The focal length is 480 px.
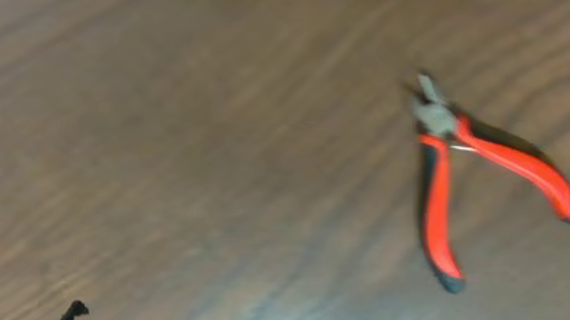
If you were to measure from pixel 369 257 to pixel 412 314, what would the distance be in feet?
0.128

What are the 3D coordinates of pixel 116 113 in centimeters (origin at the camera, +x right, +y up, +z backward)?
(-8.8, 2.4, -25.8)

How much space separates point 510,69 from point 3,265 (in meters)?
0.290

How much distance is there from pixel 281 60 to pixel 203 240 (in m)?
0.103

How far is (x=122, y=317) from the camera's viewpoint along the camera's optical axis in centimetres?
26.0

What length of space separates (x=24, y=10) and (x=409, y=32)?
20.1cm

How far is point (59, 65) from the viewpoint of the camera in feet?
0.853

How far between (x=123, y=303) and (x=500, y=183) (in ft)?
0.694

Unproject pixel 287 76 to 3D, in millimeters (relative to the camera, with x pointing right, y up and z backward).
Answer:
(2, 43, -248)

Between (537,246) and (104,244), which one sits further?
(104,244)

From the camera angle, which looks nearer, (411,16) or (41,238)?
(411,16)

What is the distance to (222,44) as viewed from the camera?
0.825 ft

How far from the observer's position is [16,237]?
264 millimetres

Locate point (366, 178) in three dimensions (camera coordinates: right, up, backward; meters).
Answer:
(0.043, -0.010, -0.245)

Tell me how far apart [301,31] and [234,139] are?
2.57 inches

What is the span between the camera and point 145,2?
10.04 inches

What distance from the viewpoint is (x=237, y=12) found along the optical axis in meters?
0.250

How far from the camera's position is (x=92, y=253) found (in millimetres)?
260

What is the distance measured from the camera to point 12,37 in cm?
26.2

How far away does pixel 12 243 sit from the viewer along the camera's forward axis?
0.265 metres
